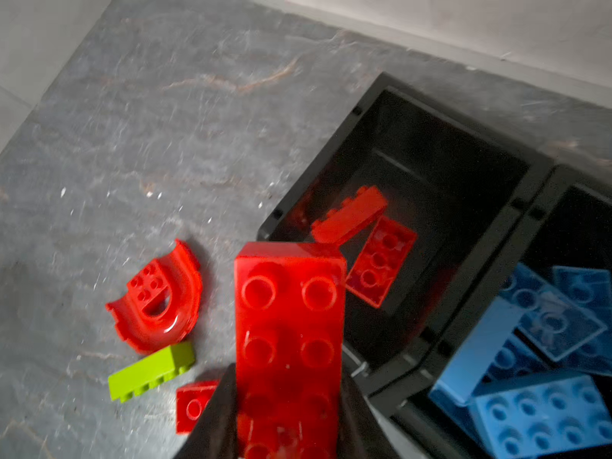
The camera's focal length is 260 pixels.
I'd like the distance from the camera to the long red brick at (290, 337). Use a full sentence.
Answer:
The long red brick at (290, 337) is at a depth of 7.4 centimeters.
How much distance separates the camera from the surface at (552, 181)? Use a full sentence.
Answer:
The surface at (552, 181) appears at a camera distance of 15.7 centimeters.
I need to know if the surface at (57, 308) is closer than 40 centimeters to the camera. Yes or no?
Answer:
yes
Which object lies further away from the lens, the surface at (516, 71) or the surface at (49, 130)? Use a full sentence.
Answer:
Of the surface at (516, 71) and the surface at (49, 130), the one with the larger depth is the surface at (49, 130).
What's the 3D distance the long red brick at (290, 337) to the surface at (552, 181)? Use a full sentence.
Answer:
Taking depth into account, the long red brick at (290, 337) and the surface at (552, 181) are 17.5 centimeters apart.
Nearer to camera: the surface at (279, 265), or the surface at (196, 59)? Use a full sentence.
Answer:
Comparing the surface at (279, 265) and the surface at (196, 59), the smaller distance from the camera belongs to the surface at (279, 265).
What's the depth of the surface at (18, 121) in this frame? Use a full sentence.
Answer:
From the lens, the surface at (18, 121) is about 40.4 centimeters away.
what's the real distance the surface at (49, 130) to the surface at (196, 59)
Use a full sentence.
Answer:
The Euclidean distance from the surface at (49, 130) to the surface at (196, 59) measures 23.2 centimeters.
